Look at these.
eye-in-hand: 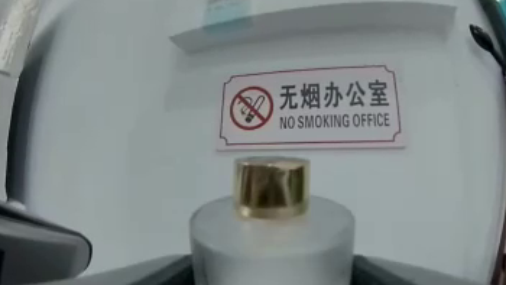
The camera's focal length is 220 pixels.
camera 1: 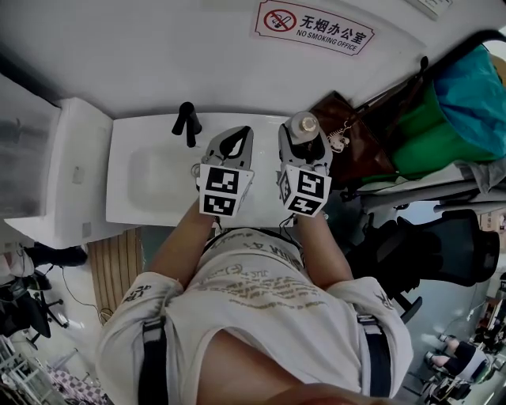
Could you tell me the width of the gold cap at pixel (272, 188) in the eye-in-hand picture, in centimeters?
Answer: 2.6 cm
